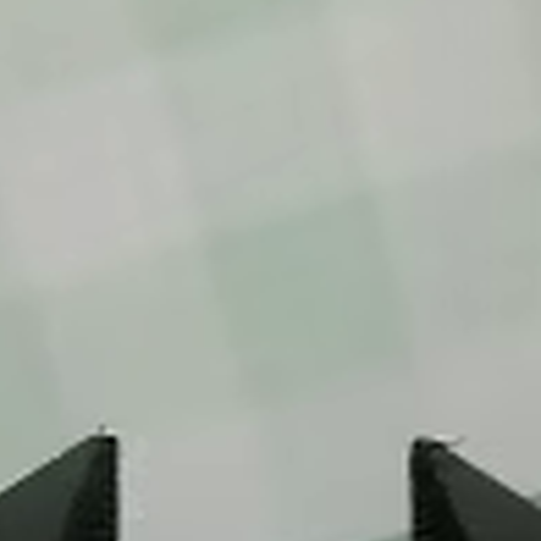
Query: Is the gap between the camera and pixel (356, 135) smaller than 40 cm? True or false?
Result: true
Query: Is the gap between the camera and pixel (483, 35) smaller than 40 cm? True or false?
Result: true
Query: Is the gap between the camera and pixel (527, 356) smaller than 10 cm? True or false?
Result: false
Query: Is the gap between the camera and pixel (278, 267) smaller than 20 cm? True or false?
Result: false
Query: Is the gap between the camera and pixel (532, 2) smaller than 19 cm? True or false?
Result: false
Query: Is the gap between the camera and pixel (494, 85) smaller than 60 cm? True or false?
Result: true
